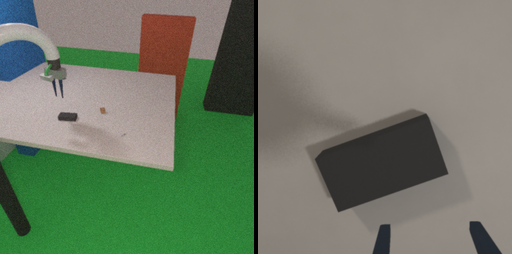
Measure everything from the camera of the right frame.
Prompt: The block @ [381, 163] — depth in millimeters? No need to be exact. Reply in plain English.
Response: It's roughly 244mm from the lens.

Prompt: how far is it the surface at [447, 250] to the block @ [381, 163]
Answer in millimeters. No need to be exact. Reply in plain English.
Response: Around 118mm.

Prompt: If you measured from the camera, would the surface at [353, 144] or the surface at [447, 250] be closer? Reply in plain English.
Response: The surface at [353, 144] is nearer the lens.

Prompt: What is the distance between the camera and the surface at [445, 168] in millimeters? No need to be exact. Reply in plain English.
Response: The surface at [445, 168] sits about 242mm away.

